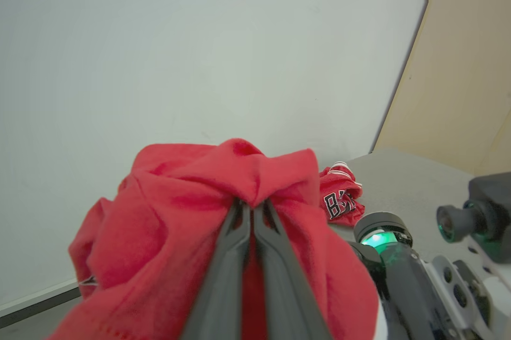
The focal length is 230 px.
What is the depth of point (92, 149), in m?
0.517
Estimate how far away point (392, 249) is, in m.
0.165
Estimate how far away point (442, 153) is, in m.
1.247
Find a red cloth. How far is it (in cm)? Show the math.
Pixel: (339, 188)
Opposite edges: (341, 161), (342, 224)
Size in the image = sqrt((342 - 341)**2 + (224 - 161)**2) = 63 px
True size ~ 14.7 cm
Distance = focal length * true size / size in the image = 230 * 14.7 / 63 = 53.7 cm
